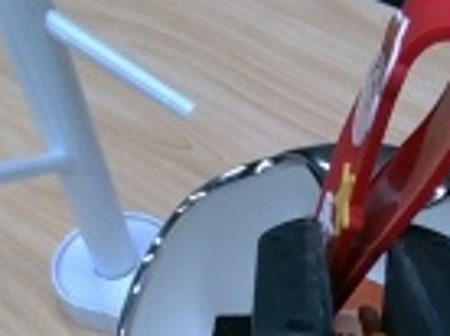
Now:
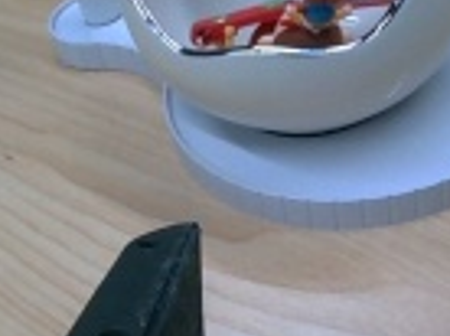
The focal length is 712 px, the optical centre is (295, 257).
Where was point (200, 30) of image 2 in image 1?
out of view
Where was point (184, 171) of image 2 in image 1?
out of view
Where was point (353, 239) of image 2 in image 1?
out of view
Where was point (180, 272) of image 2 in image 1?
on the gripper
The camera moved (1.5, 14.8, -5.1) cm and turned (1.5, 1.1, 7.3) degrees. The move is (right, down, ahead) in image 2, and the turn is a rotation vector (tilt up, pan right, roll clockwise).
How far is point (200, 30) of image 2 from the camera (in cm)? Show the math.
Same point in image 1: out of view, so can't triangulate
Estimated depth ≈ 27.6 cm
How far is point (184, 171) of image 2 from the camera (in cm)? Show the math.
Same point in image 1: out of view, so can't triangulate
Estimated depth ≈ 30.4 cm
